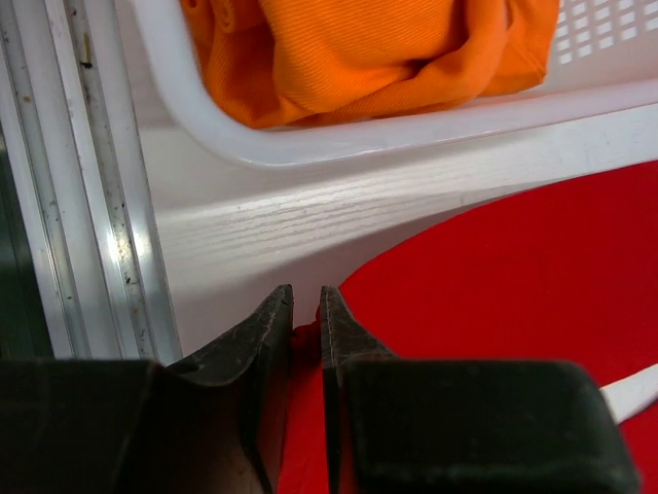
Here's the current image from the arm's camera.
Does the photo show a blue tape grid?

no

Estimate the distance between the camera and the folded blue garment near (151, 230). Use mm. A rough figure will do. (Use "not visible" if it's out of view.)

not visible

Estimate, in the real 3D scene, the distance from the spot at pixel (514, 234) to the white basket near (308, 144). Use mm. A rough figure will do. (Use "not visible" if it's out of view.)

approximately 221 mm

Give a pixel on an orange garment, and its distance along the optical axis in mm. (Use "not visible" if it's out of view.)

(391, 51), 152 mm

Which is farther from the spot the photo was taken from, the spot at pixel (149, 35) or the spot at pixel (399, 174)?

the spot at pixel (399, 174)

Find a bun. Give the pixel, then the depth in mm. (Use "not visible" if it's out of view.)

not visible

